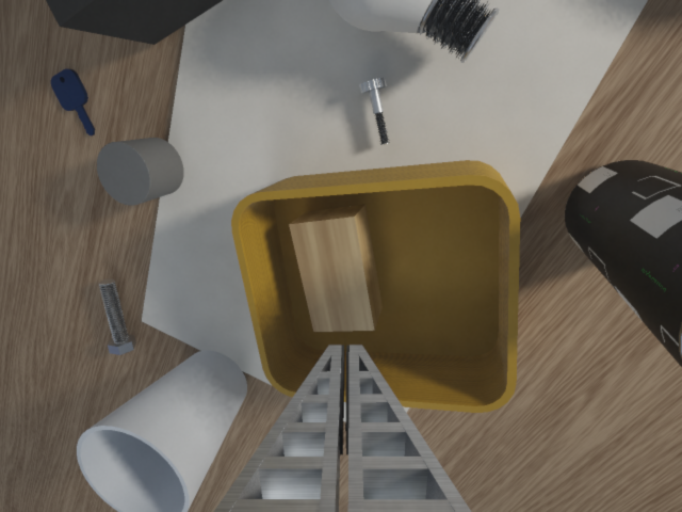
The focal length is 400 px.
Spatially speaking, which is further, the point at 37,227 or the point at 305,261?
the point at 37,227

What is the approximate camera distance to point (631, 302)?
140 mm

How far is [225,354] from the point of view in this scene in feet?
1.062

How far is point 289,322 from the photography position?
0.281 meters

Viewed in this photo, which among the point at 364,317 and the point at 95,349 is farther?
the point at 95,349

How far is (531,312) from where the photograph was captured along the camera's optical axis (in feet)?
0.812

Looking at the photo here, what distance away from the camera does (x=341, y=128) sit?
0.236m

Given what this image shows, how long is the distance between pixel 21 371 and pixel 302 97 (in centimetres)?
41.1

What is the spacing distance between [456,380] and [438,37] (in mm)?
188

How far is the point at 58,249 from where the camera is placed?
0.335 metres

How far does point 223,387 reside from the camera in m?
0.297

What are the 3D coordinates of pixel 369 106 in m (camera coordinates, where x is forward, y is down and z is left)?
(0.227, -0.086, -0.016)

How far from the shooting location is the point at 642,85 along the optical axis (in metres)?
0.194

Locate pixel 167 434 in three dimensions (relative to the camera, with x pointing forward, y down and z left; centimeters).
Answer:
(24.0, 10.8, 10.5)

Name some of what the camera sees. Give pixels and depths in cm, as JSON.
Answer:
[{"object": "cylinder", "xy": [140, 170], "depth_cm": 24.3}, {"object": "cup", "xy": [171, 427], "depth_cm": 24.5}, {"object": "bin", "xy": [416, 277], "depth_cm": 25.4}, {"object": "key", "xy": [72, 95], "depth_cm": 27.6}, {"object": "bolt", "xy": [376, 105], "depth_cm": 21.7}, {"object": "can", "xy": [635, 239], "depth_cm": 13.8}]

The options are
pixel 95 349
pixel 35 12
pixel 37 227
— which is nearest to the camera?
pixel 35 12

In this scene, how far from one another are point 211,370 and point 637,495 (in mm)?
314

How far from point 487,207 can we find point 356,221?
7.6 cm
